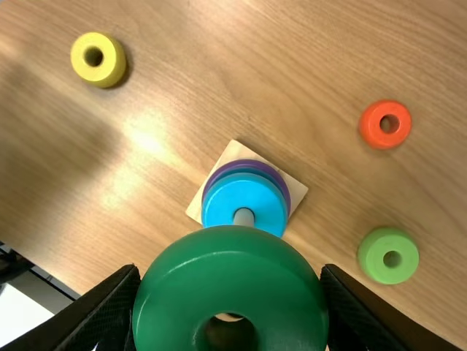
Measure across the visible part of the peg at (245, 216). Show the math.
Actual size: about 1.4 cm
Edge pixels: (234, 215), (254, 218)
Size in pixels = sqrt((254 - 234)^2 + (218 - 215)^2) = 20 px
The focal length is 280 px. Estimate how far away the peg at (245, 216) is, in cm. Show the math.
Depth = focal length * actual size / size in pixels = 280 * 1.4 / 20 = 19.6 cm
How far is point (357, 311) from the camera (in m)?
0.067
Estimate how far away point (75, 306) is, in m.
0.065
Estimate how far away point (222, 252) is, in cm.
7.5
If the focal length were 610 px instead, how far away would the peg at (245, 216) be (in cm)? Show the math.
Depth = focal length * actual size / size in pixels = 610 * 1.4 / 20 = 42.7 cm
